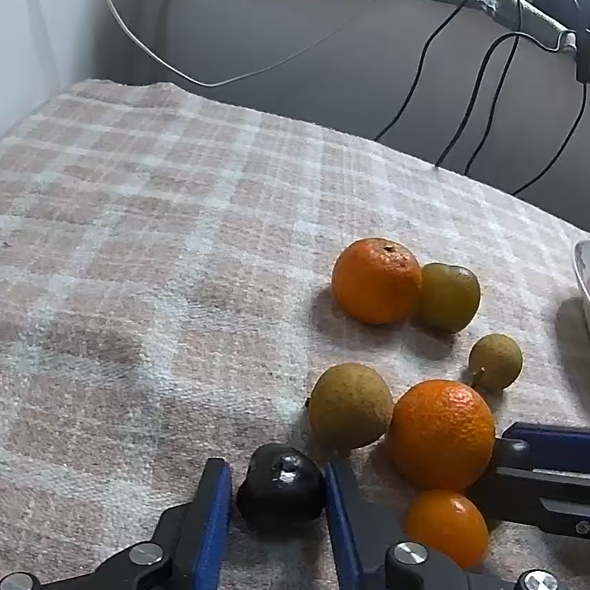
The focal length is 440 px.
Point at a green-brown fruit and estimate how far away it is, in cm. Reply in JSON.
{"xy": [351, 398], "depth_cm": 12.6}
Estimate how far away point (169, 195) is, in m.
0.210
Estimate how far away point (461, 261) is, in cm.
24.1
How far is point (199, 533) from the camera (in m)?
0.086
